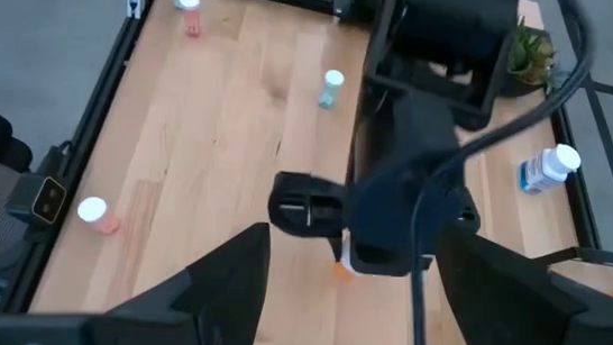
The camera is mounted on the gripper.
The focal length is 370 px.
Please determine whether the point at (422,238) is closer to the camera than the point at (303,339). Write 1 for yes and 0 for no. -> 1
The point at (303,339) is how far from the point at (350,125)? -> about 31.4 cm
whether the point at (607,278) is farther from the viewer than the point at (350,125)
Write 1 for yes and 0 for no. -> 0
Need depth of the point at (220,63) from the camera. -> about 57.0 cm
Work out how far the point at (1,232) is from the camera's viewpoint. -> about 43.1 cm
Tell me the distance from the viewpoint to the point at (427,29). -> about 20.5 cm
